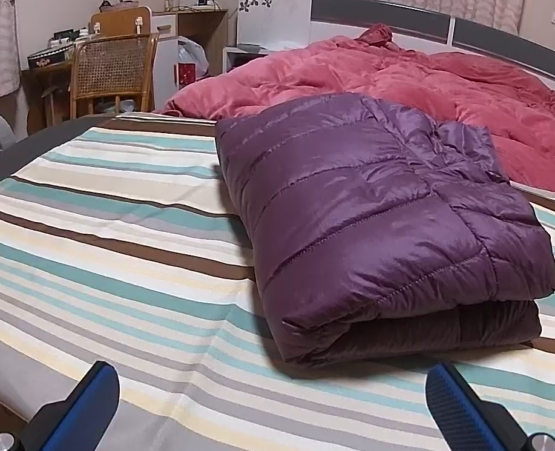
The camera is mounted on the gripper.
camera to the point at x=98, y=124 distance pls 0.731 m
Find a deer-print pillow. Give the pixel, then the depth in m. Not in this picture
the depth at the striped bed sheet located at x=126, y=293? 0.334 m
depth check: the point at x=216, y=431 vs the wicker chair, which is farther The wicker chair
